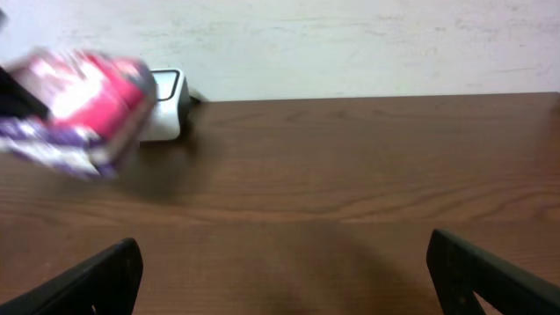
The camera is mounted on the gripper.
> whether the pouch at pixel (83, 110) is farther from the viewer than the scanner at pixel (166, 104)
Nope.
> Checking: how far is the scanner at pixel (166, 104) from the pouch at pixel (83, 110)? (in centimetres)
Around 20.6 centimetres.
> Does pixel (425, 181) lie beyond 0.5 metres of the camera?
Nope.
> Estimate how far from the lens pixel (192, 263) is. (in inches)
Around 10.9 inches.
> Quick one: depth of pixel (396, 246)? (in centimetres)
Around 28.7 centimetres.
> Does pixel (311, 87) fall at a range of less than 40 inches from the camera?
Yep.
